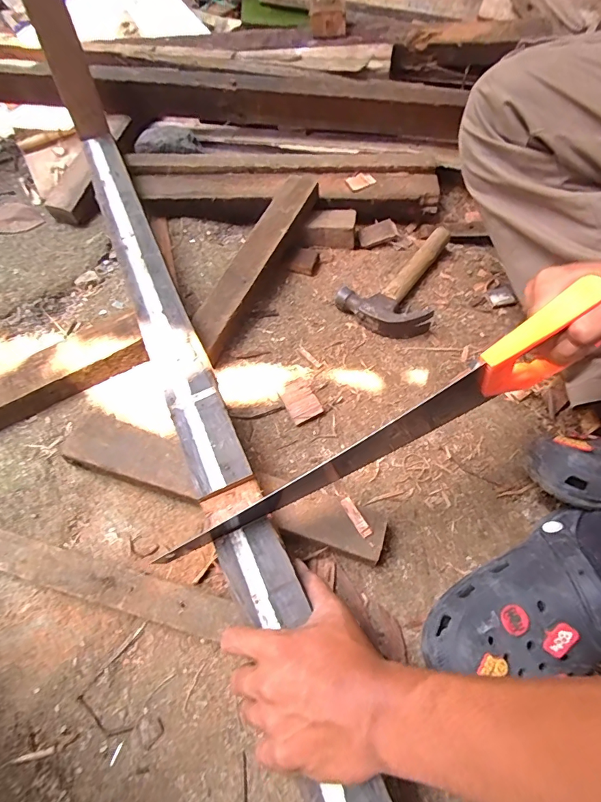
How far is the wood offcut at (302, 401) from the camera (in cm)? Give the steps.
Edges: (289, 382), (311, 420)
Physical size ≈ 5.4 cm
Apparent size = sqrt((311 - 289)^2 + (420 - 382)^2) = 44 px
Focal length ≈ 420 px
Depth = focal length * physical size / apparent size = 420 * 5.4 / 44 = 51.5 cm
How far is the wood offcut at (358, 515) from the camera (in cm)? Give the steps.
Edges: (342, 498), (369, 536)
Physical size ≈ 4.5 cm
Apparent size = sqrt((369 - 342)^2 + (536 - 498)^2) = 47 px
Depth = focal length * physical size / apparent size = 420 * 4.5 / 47 = 40.2 cm
